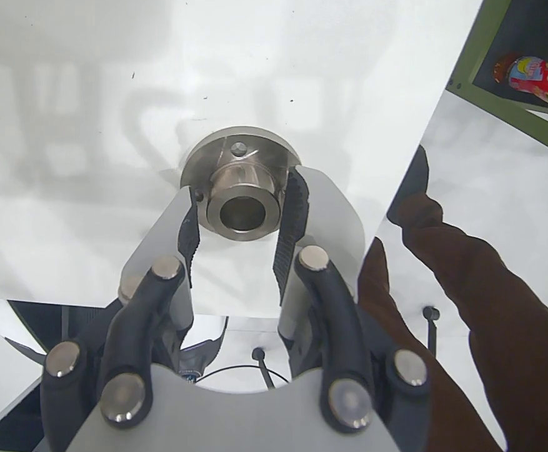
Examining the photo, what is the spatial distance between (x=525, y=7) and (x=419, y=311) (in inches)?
42.89

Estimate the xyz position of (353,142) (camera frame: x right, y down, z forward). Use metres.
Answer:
(0.032, -0.034, 0.126)

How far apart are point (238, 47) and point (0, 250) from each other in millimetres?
168

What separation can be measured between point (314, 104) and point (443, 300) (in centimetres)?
138.1

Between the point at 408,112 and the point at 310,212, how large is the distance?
6.0cm

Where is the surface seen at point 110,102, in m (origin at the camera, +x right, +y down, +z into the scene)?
(-0.064, -0.047, 0.105)

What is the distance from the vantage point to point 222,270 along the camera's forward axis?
0.567 ft

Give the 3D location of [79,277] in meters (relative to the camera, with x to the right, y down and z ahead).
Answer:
(-0.117, 0.032, 0.170)

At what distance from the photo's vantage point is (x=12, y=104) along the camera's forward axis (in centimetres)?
10.1

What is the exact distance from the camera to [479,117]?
0.793m

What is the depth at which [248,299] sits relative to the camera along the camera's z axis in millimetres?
193

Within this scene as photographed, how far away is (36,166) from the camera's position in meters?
0.120

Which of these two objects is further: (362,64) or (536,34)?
(536,34)

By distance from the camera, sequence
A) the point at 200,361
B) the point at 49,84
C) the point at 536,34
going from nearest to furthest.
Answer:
the point at 49,84 → the point at 536,34 → the point at 200,361

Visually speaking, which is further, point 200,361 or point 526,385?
point 200,361

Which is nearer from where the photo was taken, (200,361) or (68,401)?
(68,401)

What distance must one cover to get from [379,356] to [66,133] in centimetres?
13.5

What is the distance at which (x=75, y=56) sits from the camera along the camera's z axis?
0.093m

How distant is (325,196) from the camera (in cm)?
10.9

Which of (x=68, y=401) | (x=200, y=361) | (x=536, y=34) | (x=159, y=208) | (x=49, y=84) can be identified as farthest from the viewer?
(x=200, y=361)

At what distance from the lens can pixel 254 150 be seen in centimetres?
12.2

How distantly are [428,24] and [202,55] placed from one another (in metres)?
0.080

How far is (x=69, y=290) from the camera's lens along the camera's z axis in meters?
0.177
